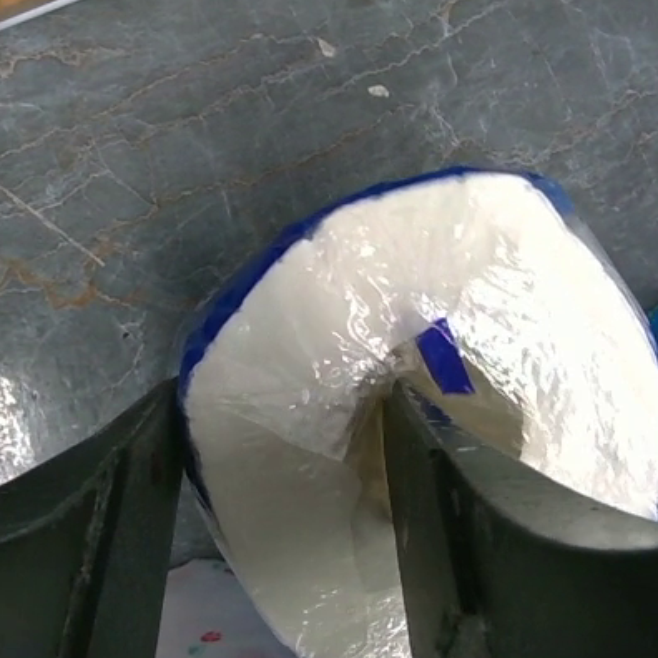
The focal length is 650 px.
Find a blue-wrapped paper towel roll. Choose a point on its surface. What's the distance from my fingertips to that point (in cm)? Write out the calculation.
Where the fingertips would meet: at (284, 394), depth ≈ 14.9 cm
Blue-wrapped paper towel roll: at (461, 281), depth ≈ 13.2 cm
Ahead = object depth − fingertip depth = 13.2 − 14.9 = -1.7 cm
Right of the fingertips ≈ 3.6 cm
Down from the fingertips ≈ -2.5 cm
Total distance = √(ahead² + right² + down²) = √((-1.7)² + 3.6² + (-2.5)²) = 4.7 cm
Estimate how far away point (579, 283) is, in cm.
14.0
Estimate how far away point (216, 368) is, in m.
0.124
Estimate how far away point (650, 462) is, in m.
0.143
